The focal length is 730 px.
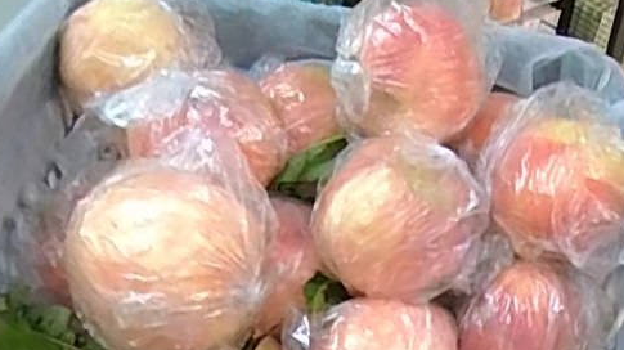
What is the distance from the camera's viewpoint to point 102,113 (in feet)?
1.248

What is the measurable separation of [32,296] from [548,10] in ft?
4.541

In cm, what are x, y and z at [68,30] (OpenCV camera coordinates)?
(-13.4, -8.0, 43.0)

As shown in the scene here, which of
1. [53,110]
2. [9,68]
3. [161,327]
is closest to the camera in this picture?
[161,327]

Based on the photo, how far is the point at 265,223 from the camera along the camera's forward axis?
1.119 feet

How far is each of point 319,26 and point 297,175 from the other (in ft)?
0.333

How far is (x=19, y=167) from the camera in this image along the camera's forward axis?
1.317 ft

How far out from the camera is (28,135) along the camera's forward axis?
0.415 m

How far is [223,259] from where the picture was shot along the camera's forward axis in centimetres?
31.9

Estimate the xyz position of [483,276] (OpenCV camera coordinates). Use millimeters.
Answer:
(89, 53, 373)

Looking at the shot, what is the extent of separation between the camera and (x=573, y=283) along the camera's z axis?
0.362m

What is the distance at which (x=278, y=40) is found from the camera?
46.7 cm

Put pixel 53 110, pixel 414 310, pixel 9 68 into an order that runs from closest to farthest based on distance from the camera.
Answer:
pixel 414 310, pixel 9 68, pixel 53 110

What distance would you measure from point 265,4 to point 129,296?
0.719ft

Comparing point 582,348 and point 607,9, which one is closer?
point 582,348

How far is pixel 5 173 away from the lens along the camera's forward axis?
0.385m

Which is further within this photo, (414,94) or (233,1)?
(233,1)

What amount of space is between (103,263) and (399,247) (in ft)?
0.432

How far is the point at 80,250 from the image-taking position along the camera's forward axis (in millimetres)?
324

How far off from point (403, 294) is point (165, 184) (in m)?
0.126

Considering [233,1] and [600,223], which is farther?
[233,1]

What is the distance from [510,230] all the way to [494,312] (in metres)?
0.042

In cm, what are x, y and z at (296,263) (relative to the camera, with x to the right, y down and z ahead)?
(-0.8, 4.8, 39.6)
